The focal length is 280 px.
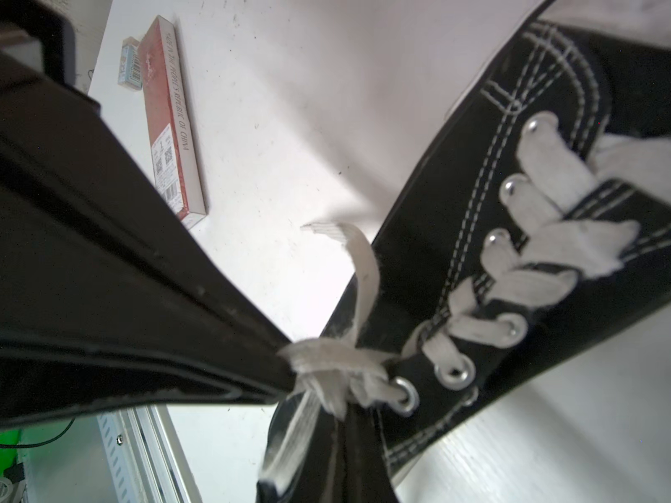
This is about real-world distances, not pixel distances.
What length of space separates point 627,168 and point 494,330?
0.151ft

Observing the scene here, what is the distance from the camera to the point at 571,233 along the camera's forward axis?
0.231ft

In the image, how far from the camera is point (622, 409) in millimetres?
95

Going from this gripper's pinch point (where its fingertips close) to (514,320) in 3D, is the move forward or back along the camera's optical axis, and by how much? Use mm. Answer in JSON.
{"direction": "back", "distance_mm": 22}

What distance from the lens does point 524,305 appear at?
7.3cm

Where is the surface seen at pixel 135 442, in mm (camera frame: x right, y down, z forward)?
(-207, 184, 291)

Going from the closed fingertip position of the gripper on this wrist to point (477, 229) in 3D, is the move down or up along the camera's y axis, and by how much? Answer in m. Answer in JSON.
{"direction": "up", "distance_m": 0.057}

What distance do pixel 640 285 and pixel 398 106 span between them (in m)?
0.112

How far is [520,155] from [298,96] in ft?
0.454

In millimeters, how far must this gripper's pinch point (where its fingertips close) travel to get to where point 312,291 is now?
78

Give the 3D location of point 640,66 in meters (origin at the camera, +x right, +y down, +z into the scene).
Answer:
(0.073, -0.041, 0.067)

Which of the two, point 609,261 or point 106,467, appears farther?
point 106,467

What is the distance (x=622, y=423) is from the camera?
0.313ft

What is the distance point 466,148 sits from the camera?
99 millimetres

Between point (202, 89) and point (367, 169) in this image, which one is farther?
point (202, 89)

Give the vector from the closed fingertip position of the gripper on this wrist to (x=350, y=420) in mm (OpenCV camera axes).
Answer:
(4, -7, -18)

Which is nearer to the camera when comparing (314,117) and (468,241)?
(468,241)

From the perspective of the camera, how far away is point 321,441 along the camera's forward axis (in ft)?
0.239

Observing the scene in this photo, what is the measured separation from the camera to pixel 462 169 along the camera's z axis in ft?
0.328

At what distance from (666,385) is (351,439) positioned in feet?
0.338

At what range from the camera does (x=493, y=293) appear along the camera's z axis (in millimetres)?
78

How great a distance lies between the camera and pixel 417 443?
0.274 ft

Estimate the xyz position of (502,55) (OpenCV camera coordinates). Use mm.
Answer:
(55, -61, 93)

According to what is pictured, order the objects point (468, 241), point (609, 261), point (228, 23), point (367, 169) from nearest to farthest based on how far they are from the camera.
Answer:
point (609, 261) → point (468, 241) → point (367, 169) → point (228, 23)

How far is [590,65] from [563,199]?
0.110ft

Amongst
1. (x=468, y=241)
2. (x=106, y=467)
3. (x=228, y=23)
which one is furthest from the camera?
(x=106, y=467)

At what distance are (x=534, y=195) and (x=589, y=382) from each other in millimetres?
70
